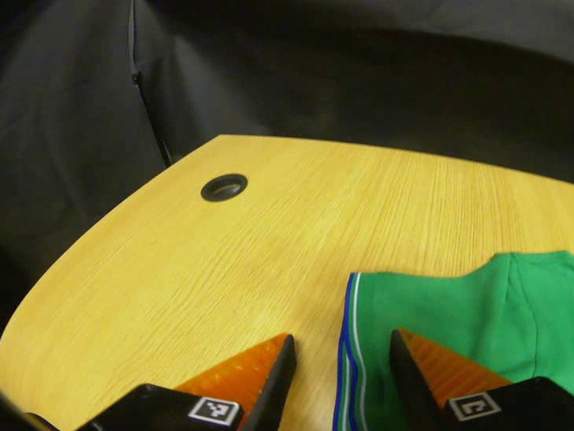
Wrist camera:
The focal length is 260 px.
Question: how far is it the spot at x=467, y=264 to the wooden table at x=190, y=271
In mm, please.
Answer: Somewhere around 222 mm.

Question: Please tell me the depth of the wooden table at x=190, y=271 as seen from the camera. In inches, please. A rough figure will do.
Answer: Maybe 8 in.

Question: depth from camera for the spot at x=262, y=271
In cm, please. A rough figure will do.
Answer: 19 cm, roughly.

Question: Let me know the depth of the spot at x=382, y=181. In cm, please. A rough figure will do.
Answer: Depth: 25 cm.

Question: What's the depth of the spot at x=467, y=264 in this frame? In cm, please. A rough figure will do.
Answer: Approximately 15 cm.

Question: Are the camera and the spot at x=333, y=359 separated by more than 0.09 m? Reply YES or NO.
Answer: YES

